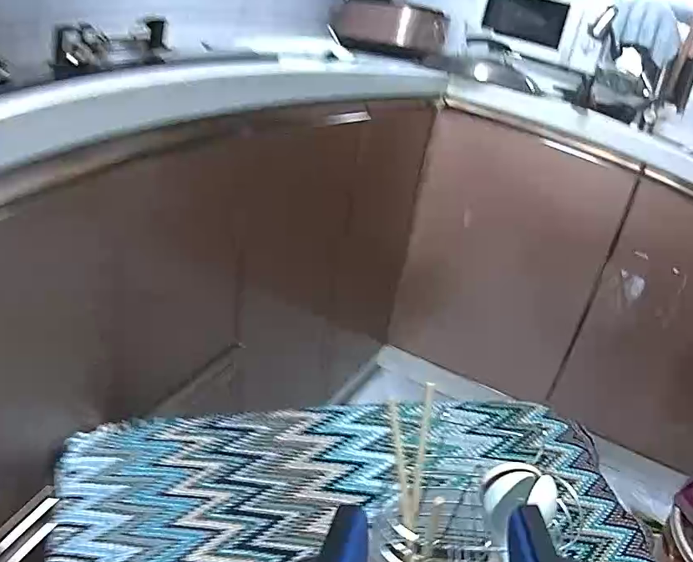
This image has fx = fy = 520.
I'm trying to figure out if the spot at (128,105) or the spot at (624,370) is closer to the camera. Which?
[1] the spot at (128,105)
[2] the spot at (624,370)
[1]
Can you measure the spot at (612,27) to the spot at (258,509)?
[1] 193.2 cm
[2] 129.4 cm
[2]
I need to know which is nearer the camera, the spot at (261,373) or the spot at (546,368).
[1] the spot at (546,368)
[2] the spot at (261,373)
[2]
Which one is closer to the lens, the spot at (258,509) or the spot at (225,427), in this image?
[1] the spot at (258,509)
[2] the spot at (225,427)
[1]
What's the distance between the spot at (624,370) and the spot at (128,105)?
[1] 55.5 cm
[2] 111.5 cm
[2]
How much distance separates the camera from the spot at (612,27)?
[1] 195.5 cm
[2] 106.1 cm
[2]
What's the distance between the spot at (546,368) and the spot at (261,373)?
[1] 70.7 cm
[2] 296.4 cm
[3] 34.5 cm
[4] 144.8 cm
[1]
